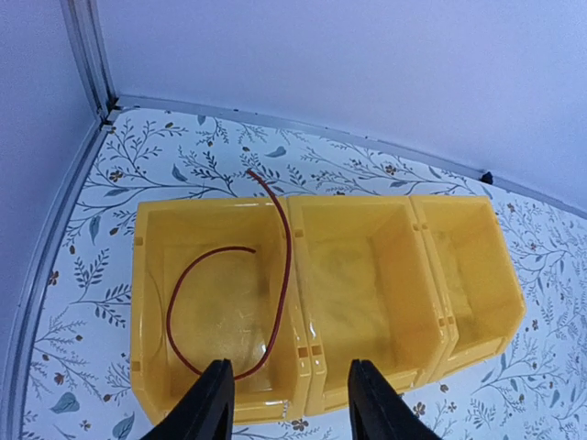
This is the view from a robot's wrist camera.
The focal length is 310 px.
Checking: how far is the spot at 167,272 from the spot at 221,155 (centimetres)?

about 15.1 cm

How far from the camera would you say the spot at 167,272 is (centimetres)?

about 27.5 cm

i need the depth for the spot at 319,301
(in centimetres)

about 29.5 cm

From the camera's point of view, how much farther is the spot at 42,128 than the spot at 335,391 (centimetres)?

about 5.2 cm

